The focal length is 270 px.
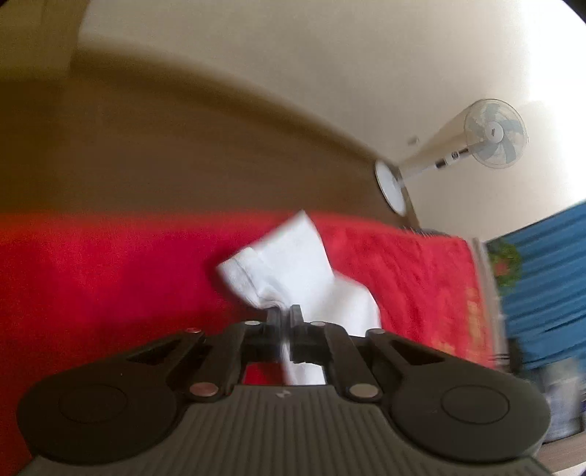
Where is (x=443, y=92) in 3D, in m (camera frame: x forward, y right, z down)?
(1.151, 0.870, -0.841)

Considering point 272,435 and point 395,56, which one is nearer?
point 272,435

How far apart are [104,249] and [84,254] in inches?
0.44

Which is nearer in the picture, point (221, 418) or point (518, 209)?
point (221, 418)

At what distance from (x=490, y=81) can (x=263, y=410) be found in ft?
6.07

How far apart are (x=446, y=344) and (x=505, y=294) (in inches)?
87.00

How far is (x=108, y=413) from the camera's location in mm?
44

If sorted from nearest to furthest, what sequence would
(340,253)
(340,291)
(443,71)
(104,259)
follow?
1. (104,259)
2. (340,291)
3. (340,253)
4. (443,71)

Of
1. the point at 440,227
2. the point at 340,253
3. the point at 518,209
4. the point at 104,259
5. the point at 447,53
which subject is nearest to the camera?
the point at 104,259

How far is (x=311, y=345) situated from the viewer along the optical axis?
0.10 metres

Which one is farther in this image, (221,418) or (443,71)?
(443,71)

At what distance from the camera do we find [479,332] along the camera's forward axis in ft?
2.65

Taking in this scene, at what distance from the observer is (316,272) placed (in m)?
0.19

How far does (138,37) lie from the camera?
0.56 meters

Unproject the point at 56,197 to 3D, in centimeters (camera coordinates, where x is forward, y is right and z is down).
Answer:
(35.4, -41.0, -8.4)

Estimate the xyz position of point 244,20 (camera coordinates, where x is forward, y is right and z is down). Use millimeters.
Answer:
(640, -132, -708)

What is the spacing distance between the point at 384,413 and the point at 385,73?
1313mm

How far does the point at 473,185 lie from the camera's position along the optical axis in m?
1.52

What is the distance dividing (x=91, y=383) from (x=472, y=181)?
2.04 m

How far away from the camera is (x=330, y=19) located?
0.69m

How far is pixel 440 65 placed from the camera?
37.47 inches

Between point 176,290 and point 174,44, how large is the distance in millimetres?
877

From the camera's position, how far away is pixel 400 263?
324mm
